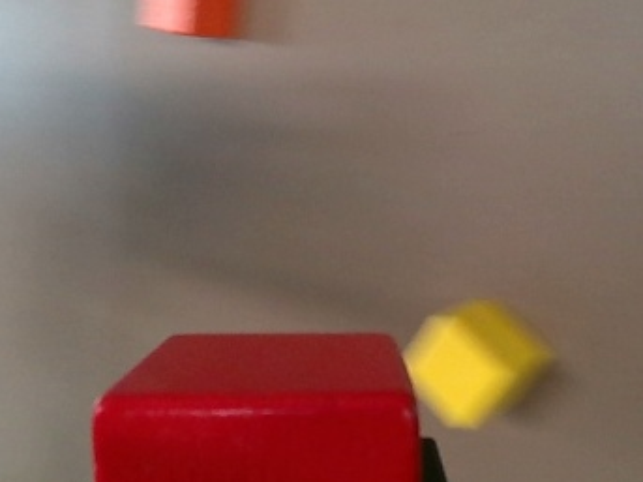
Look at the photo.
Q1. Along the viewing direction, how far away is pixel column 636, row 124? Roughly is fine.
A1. 37 centimetres

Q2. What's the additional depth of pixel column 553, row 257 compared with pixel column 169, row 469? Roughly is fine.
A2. 30 centimetres

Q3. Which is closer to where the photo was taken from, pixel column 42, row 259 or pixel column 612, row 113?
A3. pixel column 612, row 113

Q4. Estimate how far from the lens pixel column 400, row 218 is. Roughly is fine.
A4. 48 centimetres

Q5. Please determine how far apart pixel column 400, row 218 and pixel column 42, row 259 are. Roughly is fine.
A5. 52 centimetres

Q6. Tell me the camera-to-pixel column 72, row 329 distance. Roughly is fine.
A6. 82 centimetres

